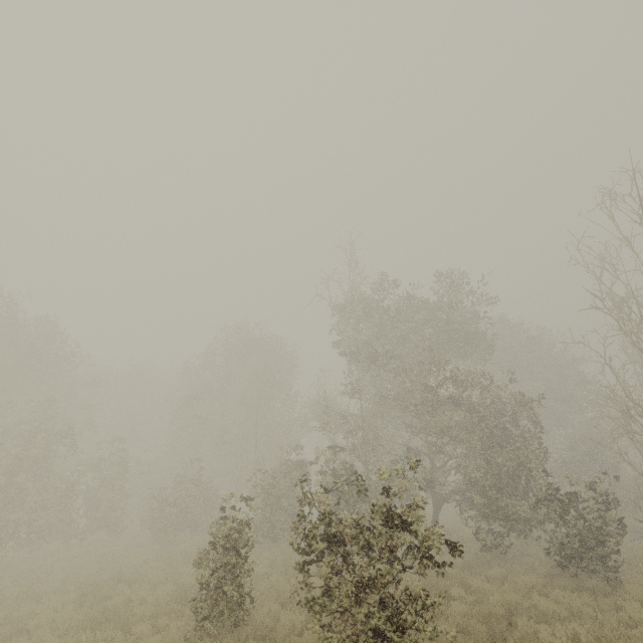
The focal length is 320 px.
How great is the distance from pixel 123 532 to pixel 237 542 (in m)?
19.7

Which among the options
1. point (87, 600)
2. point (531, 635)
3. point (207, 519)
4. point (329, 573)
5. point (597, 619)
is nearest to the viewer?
point (329, 573)

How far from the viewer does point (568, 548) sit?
998cm

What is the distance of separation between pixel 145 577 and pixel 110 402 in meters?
26.0

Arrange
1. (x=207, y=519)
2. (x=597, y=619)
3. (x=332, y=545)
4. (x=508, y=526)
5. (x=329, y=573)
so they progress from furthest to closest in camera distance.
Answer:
(x=207, y=519)
(x=508, y=526)
(x=597, y=619)
(x=332, y=545)
(x=329, y=573)

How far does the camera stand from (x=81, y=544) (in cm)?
1919

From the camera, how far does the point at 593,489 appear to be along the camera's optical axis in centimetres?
1046

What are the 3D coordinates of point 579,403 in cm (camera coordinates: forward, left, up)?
(2586, -2073, -659)

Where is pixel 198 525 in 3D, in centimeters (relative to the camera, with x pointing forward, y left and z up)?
(2161, 827, -1374)

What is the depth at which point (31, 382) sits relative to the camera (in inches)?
880

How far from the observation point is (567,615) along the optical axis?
25.9ft

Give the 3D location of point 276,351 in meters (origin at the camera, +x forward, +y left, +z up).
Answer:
(29.81, 4.15, -2.75)

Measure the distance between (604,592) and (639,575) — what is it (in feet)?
8.63

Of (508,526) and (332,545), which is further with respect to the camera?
(508,526)

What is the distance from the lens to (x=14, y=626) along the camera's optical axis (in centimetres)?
879

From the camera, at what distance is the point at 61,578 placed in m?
12.8

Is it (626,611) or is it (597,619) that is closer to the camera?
(626,611)

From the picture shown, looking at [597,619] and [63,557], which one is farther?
[63,557]

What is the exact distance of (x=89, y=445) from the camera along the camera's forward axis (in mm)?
29766

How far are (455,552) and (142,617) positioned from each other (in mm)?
9199

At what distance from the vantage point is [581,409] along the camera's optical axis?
81.5 feet

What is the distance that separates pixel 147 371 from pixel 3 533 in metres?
24.1

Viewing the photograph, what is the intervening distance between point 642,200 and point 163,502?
86.1 feet
